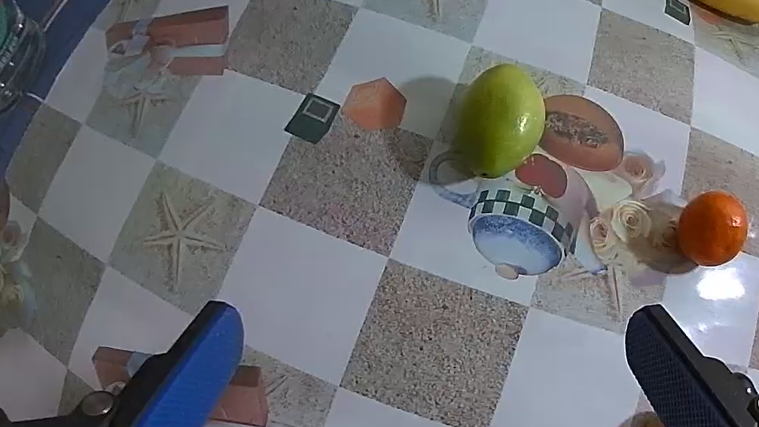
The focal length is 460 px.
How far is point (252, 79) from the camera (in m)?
0.232
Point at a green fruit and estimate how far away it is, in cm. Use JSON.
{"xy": [499, 126], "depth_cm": 19.4}
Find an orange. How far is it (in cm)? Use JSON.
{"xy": [713, 225], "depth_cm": 18.4}
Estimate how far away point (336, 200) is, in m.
0.211
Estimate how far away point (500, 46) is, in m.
0.247
